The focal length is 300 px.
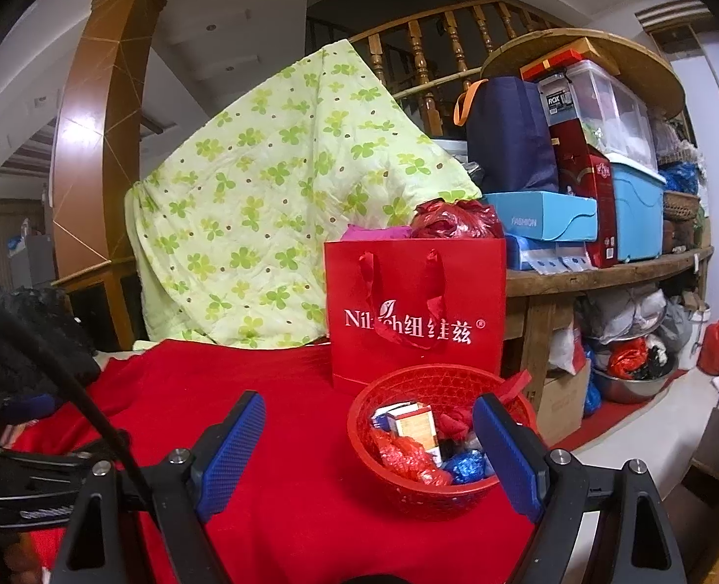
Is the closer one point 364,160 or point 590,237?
point 590,237

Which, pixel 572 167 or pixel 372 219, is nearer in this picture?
pixel 572 167

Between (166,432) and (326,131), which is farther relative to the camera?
(326,131)

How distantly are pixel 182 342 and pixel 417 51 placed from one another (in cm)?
179.3

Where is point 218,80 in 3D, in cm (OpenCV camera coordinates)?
(-169.7, -255.8, 267.3)

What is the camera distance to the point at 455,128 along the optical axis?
136.0cm

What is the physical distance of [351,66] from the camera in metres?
1.103

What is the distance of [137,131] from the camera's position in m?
1.134

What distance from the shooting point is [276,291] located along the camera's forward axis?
119.0 centimetres

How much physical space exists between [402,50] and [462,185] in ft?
11.813

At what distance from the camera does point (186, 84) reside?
2338 millimetres

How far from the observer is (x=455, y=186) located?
2.447 feet

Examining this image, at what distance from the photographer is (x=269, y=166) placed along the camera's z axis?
1.183 meters

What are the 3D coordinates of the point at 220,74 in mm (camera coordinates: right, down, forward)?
(-1611, -2544, 2548)

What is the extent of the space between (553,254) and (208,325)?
1.155 metres

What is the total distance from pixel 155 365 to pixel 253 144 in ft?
3.205

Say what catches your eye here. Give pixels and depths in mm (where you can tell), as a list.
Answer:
- red cloth (283, 504): 354 mm
- round red mesh basket (401, 395)
- red paper gift bag (416, 312): 514 mm

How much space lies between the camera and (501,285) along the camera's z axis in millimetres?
423
